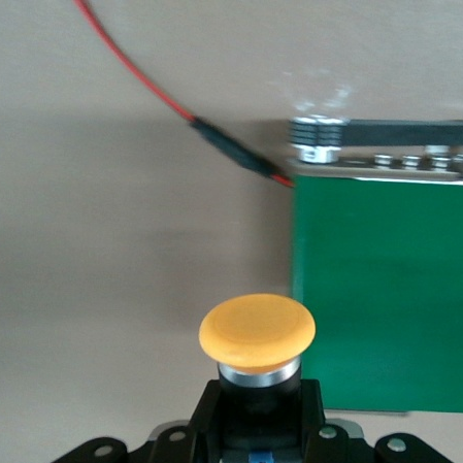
The physical width of the yellow-capped button comes out to 3.8 cm.
